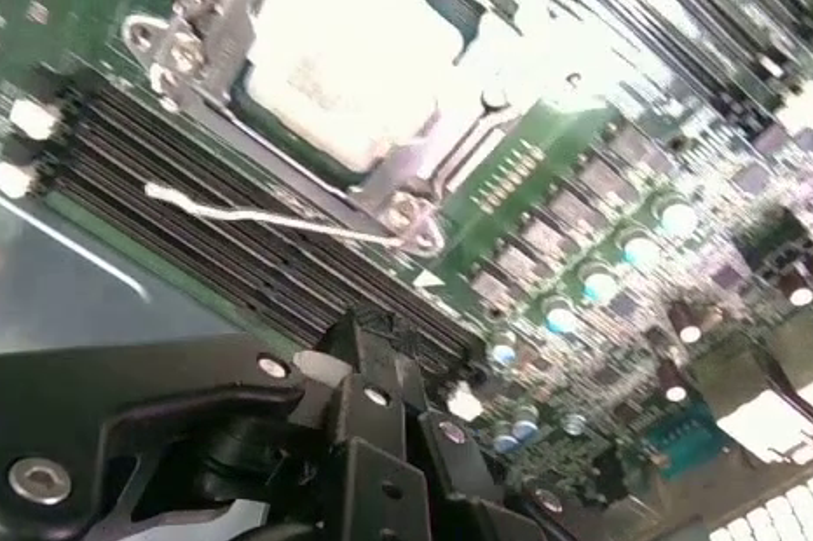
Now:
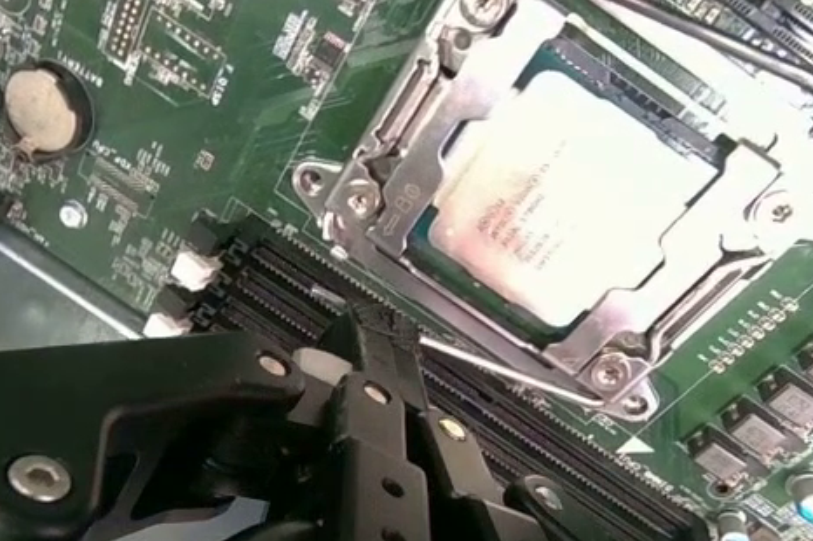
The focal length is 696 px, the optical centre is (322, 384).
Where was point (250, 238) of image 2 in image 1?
[86, 88]
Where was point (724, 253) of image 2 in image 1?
[486, 108]
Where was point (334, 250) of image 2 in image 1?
[165, 102]
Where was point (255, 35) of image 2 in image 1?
out of view
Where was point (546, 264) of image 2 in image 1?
[345, 115]
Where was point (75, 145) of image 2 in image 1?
out of view
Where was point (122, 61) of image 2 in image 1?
out of view
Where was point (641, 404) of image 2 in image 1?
[431, 242]
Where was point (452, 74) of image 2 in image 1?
out of view
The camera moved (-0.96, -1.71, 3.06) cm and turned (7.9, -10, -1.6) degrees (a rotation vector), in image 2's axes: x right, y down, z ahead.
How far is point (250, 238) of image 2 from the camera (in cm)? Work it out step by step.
Match in image 1: (86, 88)
Lens distortion: small
Without the rotation = (86, 88) rotated by (-7.9, 10, 1.6) degrees = (229, 201)
Disparity in y = 201 - 238 = -37 px
Pixels from centre = 201 - 384 = -183 px
Depth = (focal length · move down - pixels from centre · move ahead) / disparity = (696 · (-1.71) - (-183) · 3.06) / (-37) = (-1190.16 - (-559.98)) / (-37) = -630.18 / (-37) = 17.0 cm
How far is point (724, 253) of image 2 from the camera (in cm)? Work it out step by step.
Match in image 1: (486, 108)
Lens distortion: small
Without the rotation = (486, 108) rotated by (-7.9, 10, 1.6) degrees = (617, 208)
Disparity in x = 617 - 724 = -107 px
Pixels from centre = 617 - 322 = 295 px
Depth = (focal length · move right - pixels from centre · move ahead) / disparity = (696 · (-0.96) - 295 · 3.06) / (-107) = (-668.16 - 902.7) / (-107) = -1570.86 / (-107) = 14.7 cm
